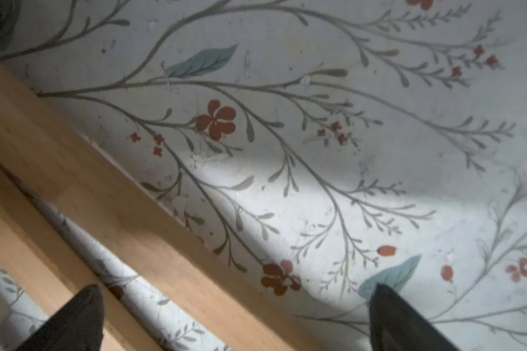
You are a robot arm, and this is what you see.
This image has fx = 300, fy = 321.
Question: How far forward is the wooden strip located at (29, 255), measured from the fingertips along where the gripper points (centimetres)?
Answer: 2.2 centimeters

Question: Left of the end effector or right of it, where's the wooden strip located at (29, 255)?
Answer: left

